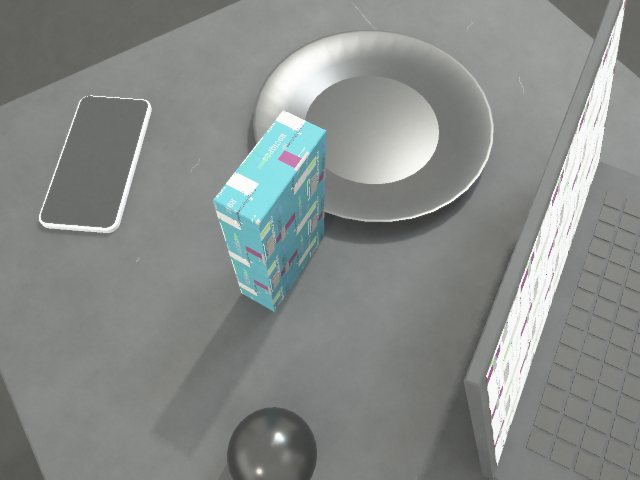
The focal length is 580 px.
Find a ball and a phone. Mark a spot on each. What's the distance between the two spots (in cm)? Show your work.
Ball: at (272, 447), depth: about 40.1 cm
Phone: at (96, 165), depth: about 57.6 cm
Offset across the image: about 28.9 cm
Depth offset = 57.6 - 40.1 = 17.5 cm
Total distance = sqrt(offset across the image^2 + depth offset^2) = sqrt(28.9^2 + 17.5^2) = 33.8 cm
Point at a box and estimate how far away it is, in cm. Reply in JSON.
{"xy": [275, 209], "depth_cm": 38.6}
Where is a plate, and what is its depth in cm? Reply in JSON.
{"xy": [384, 121], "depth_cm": 60.8}
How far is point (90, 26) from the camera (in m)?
1.67
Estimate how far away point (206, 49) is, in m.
0.66
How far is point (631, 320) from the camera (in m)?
0.50
